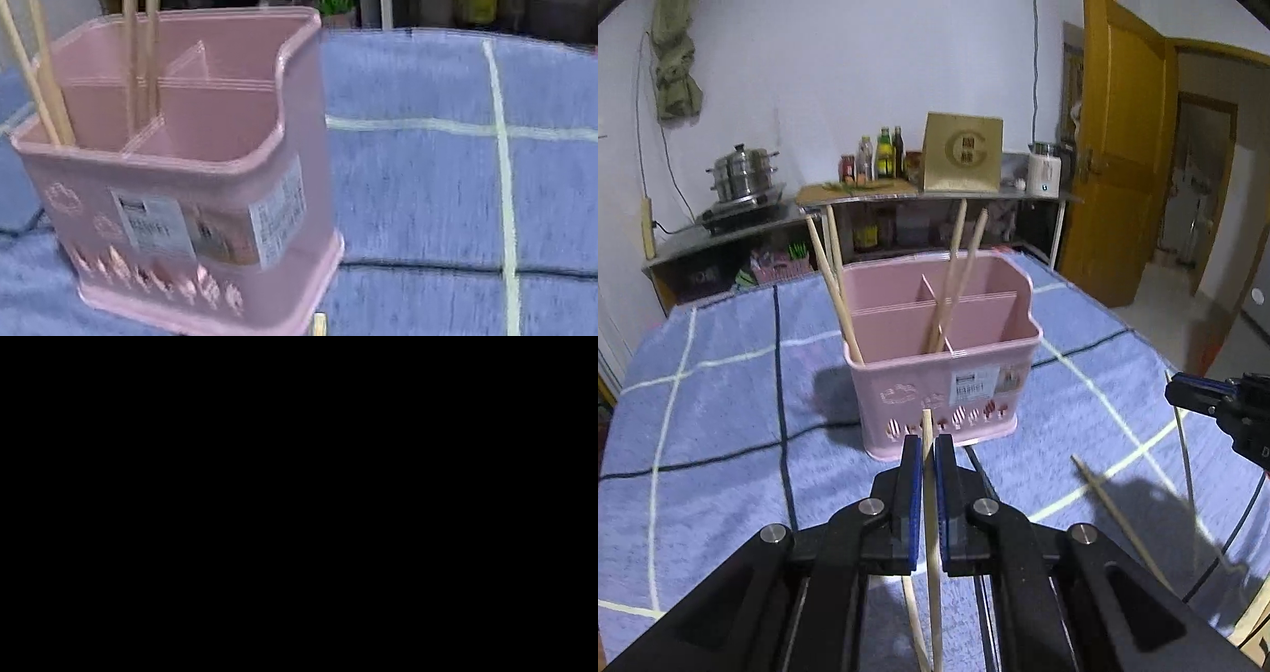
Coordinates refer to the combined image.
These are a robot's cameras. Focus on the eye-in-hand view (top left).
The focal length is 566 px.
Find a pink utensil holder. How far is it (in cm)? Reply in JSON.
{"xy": [178, 172], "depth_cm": 21.9}
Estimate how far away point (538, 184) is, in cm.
35.5
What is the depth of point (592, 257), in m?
0.295
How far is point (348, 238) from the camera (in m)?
0.335
